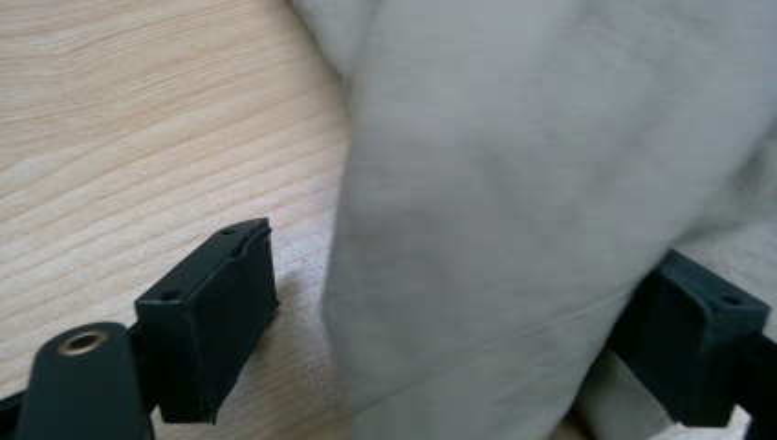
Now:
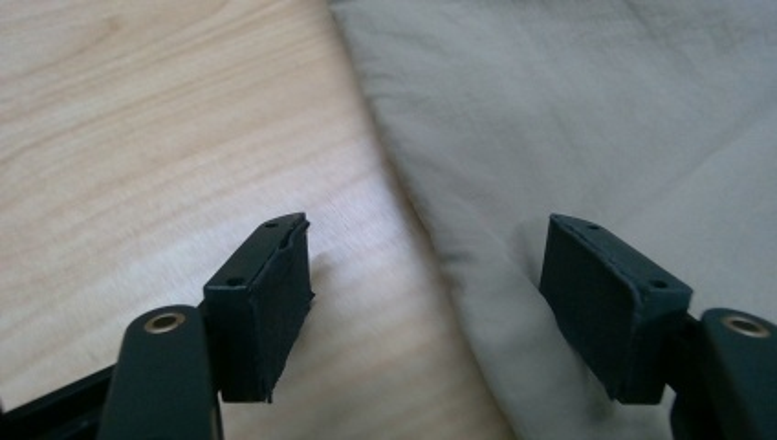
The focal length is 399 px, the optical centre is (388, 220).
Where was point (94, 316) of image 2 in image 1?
[149, 149]
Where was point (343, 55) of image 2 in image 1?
out of view
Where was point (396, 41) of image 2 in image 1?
out of view
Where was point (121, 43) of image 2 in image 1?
out of view
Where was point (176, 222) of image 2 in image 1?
[219, 90]
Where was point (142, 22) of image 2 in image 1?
out of view
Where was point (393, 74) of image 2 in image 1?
out of view
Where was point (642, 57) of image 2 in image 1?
out of view
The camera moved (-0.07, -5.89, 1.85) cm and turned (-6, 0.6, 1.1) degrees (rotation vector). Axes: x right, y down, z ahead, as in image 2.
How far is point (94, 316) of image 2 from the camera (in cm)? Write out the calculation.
Match in image 1: (149, 149)
Lens distortion: small
Without the rotation = (149, 149) rotated by (6, -0.6, -1.1) degrees = (136, 109)
Shift in y = 109 − 316 = -207 px
Pixels from centre = 109 − 220 = -111 px
Depth = (focal length × move down − pixels from centre × move ahead) / shift = (399 × (-5.89) − (-111) × 1.85) / (-207) = (-2350.11 − (-205.35)) / (-207) = -2144.76 / (-207) = 10.4 cm
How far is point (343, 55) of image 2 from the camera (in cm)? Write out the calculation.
Match in image 1: out of view, so can't triangulate
Depth ≈ 13.8 cm
